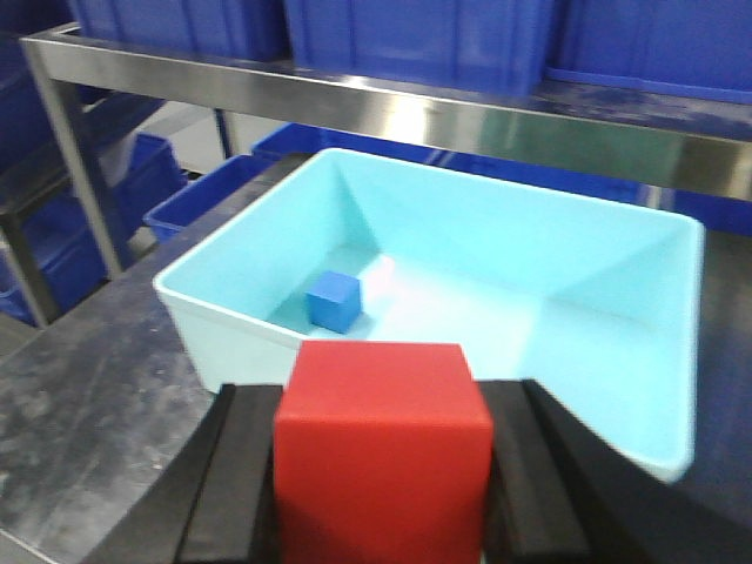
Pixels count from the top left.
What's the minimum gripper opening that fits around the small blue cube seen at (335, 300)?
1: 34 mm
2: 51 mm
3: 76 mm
2: 51 mm
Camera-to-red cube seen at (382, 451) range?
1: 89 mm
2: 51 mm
1: 89 mm
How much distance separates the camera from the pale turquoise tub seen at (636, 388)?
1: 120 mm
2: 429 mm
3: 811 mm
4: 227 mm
2: 429 mm
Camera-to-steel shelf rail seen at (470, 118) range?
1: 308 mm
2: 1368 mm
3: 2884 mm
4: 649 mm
4: 649 mm
